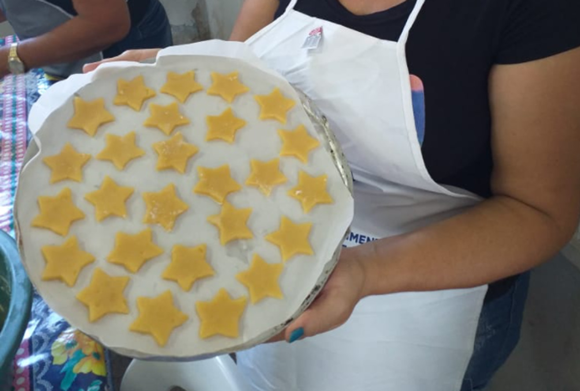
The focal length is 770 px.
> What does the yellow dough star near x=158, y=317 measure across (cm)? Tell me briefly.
Probably around 5.5 cm.
